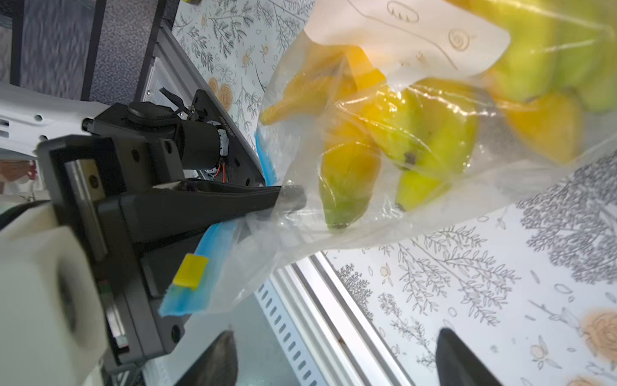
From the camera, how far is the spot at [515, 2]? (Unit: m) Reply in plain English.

The distance from the camera to the spot at [515, 2] comes out to 0.108 m.

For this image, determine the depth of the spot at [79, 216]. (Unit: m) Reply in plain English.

From the lens, the spot at [79, 216] is about 0.129 m away.

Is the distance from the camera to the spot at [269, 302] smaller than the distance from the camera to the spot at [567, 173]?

No.

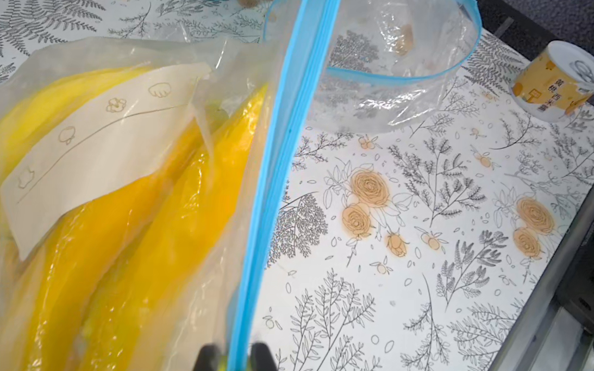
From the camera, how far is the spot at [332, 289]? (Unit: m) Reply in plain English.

The distance from the camera to the spot at [332, 289] comes out to 0.313 m.

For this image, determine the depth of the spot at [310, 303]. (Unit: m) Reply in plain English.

From the lens, the spot at [310, 303] is about 0.299 m away.

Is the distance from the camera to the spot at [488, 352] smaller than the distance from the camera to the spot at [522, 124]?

Yes.

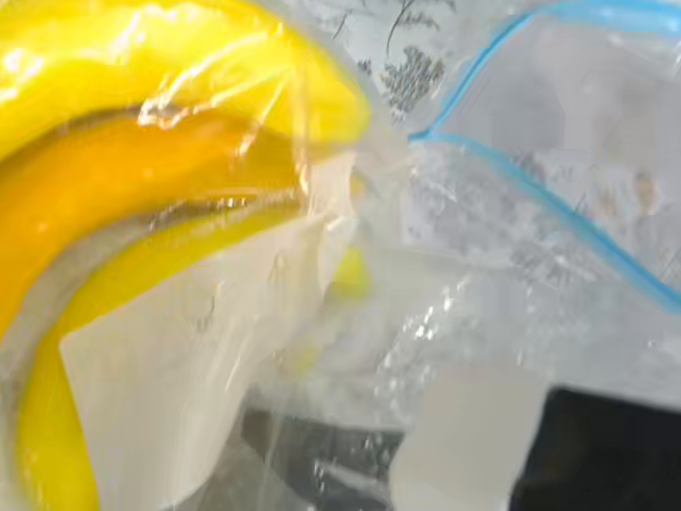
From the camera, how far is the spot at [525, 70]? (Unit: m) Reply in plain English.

The distance from the camera to the spot at [525, 70] comes out to 0.289 m.

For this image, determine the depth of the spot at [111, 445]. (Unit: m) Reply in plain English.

From the lens, the spot at [111, 445] is about 0.191 m away.

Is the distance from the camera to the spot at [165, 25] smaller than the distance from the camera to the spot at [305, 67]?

Yes.

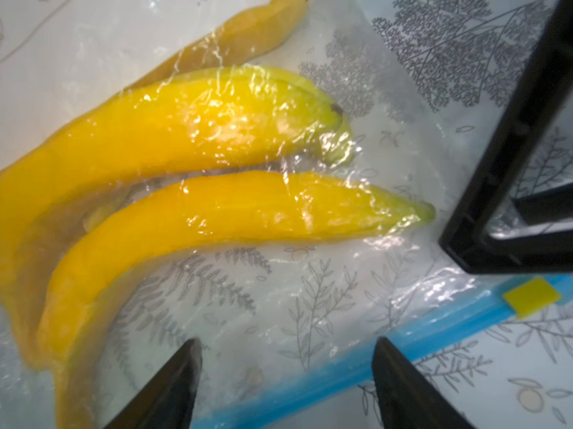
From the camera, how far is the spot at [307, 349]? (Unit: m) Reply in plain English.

The distance from the camera to the spot at [307, 349] comes out to 0.110 m.

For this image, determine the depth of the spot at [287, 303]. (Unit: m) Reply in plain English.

From the lens, the spot at [287, 303] is about 0.116 m away.

